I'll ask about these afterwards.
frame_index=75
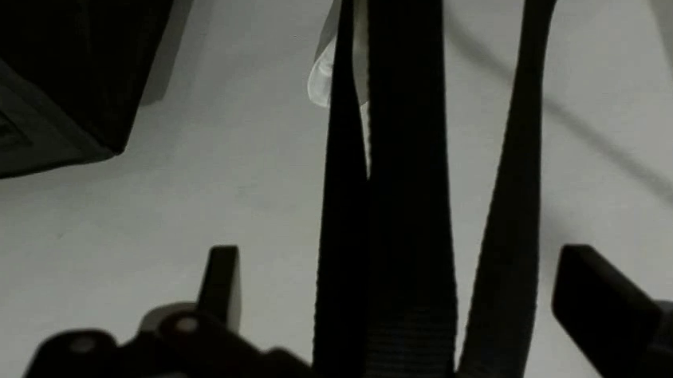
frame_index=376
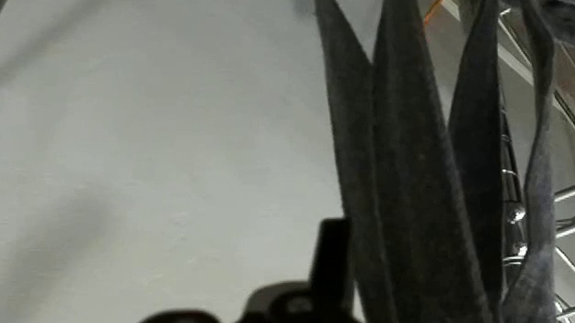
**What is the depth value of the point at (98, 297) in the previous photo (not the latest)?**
Roughly 75.2 centimetres from the viewpoint.

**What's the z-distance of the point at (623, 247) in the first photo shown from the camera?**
Around 51.1 centimetres.

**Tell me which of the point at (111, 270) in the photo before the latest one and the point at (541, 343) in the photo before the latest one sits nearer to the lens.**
The point at (541, 343) in the photo before the latest one, by the look of it.

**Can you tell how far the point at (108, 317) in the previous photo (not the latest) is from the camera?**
Roughly 72.5 centimetres.

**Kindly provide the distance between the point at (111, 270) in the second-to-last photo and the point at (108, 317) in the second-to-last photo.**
Somewhere around 7.0 centimetres.

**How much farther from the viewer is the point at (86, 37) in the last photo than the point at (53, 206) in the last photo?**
I'd say 10.5 centimetres.

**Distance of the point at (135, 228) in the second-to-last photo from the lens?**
The depth is 78.2 centimetres.

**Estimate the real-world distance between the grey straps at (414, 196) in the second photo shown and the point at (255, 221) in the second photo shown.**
I get 53.3 centimetres.

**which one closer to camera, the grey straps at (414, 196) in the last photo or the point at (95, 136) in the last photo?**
Looks like the grey straps at (414, 196) in the last photo.

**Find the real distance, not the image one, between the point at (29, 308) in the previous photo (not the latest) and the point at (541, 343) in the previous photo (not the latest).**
They're about 69.0 centimetres apart.

